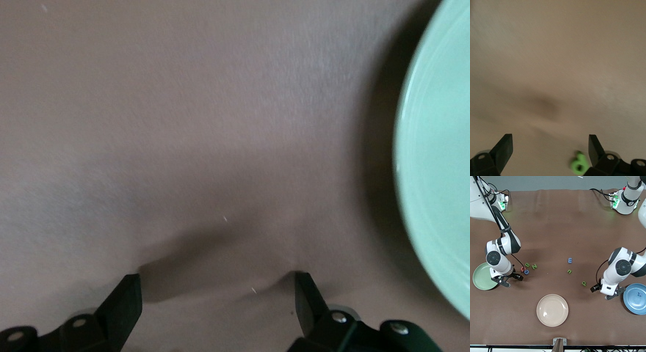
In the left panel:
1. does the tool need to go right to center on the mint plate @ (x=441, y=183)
Yes.
